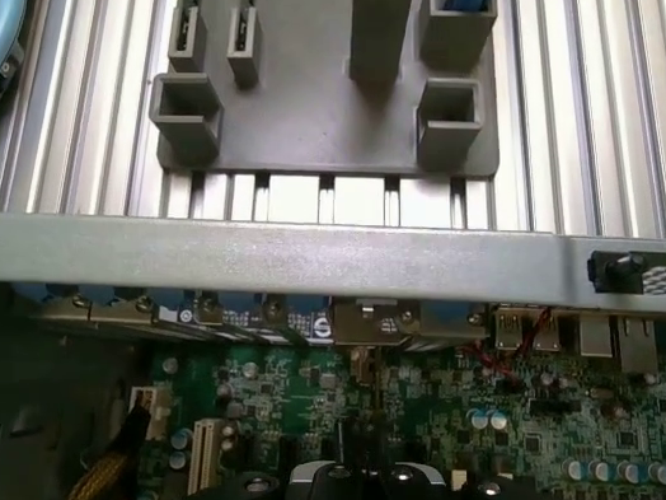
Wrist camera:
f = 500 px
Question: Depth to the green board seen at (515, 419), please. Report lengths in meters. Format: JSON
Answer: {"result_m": 0.248}

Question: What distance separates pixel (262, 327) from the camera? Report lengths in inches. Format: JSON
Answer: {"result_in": 6.9}

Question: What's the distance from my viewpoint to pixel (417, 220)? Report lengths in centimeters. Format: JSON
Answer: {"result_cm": 29.6}

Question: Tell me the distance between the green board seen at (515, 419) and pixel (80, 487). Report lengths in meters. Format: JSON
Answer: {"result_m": 0.195}

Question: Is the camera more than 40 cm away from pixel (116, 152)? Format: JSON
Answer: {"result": false}

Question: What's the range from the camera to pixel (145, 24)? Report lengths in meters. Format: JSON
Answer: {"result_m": 0.330}

